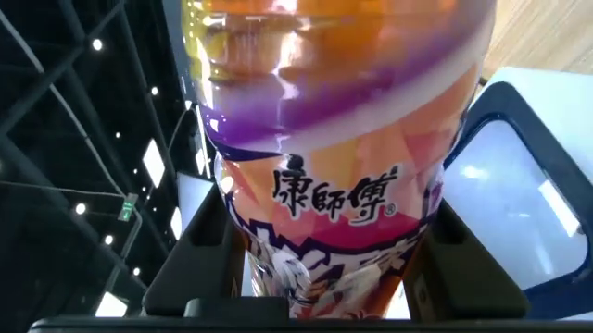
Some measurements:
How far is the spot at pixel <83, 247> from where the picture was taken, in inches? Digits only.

141.2

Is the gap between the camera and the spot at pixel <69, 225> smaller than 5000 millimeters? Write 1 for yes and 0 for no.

1

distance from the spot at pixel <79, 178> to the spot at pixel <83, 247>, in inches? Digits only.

33.0

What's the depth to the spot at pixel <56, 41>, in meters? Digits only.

2.993

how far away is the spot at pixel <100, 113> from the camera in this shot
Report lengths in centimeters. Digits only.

354.8

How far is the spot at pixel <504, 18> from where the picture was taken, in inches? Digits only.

9.6

